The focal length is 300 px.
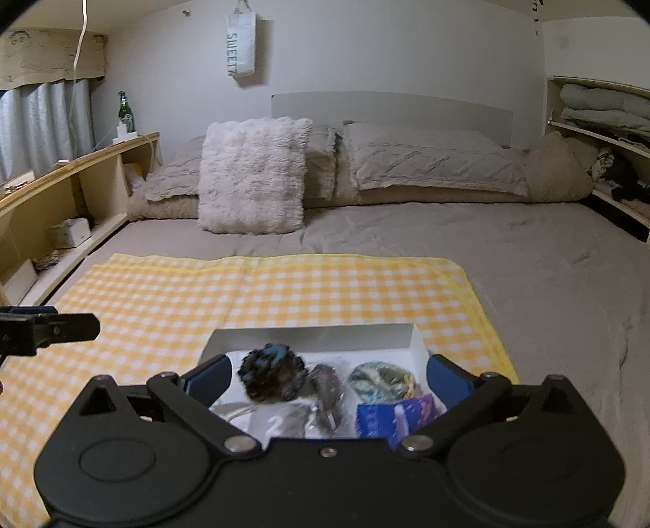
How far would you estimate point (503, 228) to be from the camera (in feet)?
2.748

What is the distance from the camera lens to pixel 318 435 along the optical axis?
0.345 metres

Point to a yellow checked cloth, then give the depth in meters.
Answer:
(284, 292), 0.619 meters

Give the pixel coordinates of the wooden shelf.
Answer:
[80, 163]

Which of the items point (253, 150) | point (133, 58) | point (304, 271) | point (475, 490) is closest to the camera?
point (475, 490)

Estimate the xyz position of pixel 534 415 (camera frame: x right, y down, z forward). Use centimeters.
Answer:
(5.0, 3.3, 5.7)

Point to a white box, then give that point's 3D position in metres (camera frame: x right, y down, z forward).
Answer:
[419,345], at (0.127, 0.091, 0.421)

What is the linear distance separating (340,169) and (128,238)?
782 millimetres

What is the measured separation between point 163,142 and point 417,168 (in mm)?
1160

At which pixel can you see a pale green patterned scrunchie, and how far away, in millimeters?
[382,379], 362 millimeters

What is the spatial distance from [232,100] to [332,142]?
521 mm

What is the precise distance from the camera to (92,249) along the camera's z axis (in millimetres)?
772

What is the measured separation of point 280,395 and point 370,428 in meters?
0.147

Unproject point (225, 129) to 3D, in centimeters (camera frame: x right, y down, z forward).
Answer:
(-34.4, -49.3, 84.7)

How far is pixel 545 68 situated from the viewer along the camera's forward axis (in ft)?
3.189

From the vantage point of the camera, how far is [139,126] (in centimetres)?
110.9

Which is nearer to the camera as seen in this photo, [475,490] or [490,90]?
[475,490]

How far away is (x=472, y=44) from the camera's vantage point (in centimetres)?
96.4

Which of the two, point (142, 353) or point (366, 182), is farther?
point (366, 182)

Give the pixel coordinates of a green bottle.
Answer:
[123, 107]

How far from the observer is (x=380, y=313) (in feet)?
1.821

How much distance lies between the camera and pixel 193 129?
3.821 ft

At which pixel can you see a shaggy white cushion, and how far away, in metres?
(254,175), 0.827 metres
